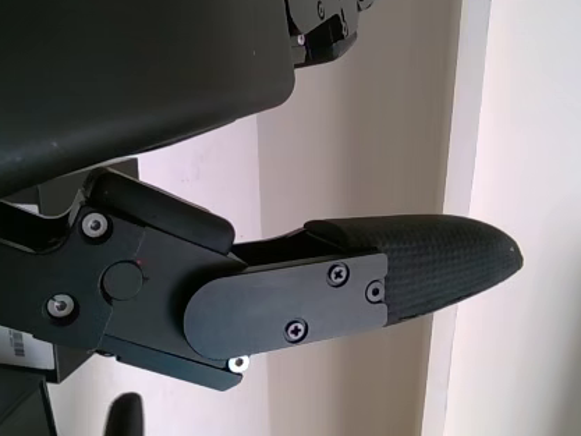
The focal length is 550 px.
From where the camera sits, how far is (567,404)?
243 mm

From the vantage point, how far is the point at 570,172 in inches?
8.38

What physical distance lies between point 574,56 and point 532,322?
0.106 metres

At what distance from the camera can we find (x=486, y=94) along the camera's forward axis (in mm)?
210

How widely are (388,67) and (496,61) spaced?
0.128ft

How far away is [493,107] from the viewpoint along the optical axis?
0.692 ft

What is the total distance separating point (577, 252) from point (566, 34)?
83 mm

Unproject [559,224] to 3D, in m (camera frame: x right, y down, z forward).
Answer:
(0.104, 0.003, 0.220)

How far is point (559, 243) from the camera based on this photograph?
0.727ft

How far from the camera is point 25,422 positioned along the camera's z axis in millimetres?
93

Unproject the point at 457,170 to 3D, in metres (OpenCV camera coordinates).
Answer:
(0.062, -0.018, 0.209)

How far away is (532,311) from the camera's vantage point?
232 mm

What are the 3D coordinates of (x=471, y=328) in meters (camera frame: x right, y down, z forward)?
(0.077, 0.047, 0.240)

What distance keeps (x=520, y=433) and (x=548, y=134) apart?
13.5cm

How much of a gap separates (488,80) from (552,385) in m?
0.133

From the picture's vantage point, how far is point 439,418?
241mm

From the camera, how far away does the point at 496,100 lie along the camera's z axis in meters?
0.210
